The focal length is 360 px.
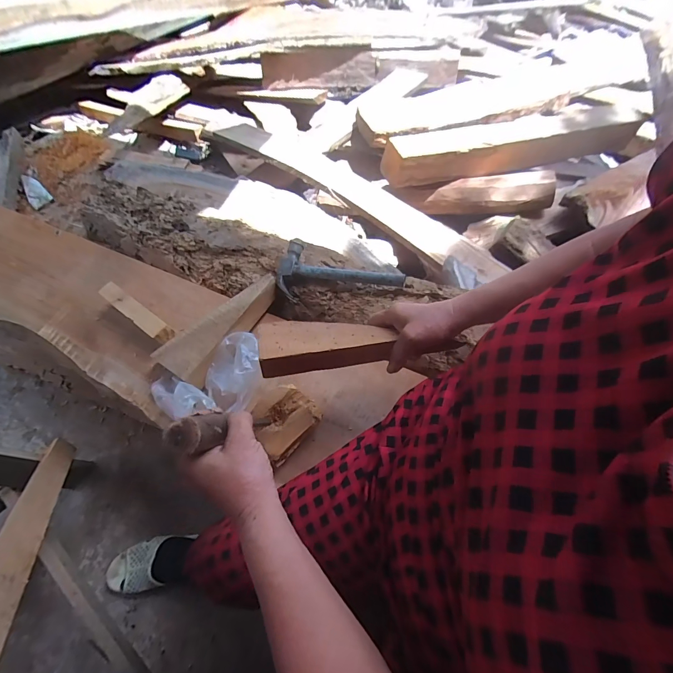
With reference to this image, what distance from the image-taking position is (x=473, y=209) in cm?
109.9

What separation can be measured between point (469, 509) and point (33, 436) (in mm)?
1151

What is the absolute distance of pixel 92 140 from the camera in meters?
1.598

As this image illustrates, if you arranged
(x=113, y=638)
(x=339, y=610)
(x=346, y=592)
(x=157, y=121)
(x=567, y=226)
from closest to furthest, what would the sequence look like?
(x=339, y=610) < (x=346, y=592) < (x=113, y=638) < (x=567, y=226) < (x=157, y=121)

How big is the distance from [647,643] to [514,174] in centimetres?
120.8

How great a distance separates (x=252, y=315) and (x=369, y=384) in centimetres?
24.7

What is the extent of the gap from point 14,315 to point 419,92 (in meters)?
1.611

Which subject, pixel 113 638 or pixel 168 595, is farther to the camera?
pixel 168 595

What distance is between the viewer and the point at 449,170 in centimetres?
106.6

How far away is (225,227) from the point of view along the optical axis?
0.830 meters

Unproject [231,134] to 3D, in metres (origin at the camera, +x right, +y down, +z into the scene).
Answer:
(-0.358, -0.686, 1.207)

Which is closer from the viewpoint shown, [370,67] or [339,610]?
[339,610]

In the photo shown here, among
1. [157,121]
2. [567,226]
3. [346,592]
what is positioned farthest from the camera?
[157,121]

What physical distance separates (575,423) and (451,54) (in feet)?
6.662

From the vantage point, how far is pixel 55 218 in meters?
1.355

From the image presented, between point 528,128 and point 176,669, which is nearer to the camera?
point 176,669

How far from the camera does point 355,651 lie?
0.734 feet

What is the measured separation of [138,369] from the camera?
686 mm

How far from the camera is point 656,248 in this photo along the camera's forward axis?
0.640 ft

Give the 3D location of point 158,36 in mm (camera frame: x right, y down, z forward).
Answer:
(-1062, -1785, 2116)

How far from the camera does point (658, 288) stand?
17.4 centimetres

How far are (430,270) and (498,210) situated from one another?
0.421 meters

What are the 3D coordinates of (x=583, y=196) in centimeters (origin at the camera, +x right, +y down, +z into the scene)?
(69.5, -39.6, 100.1)
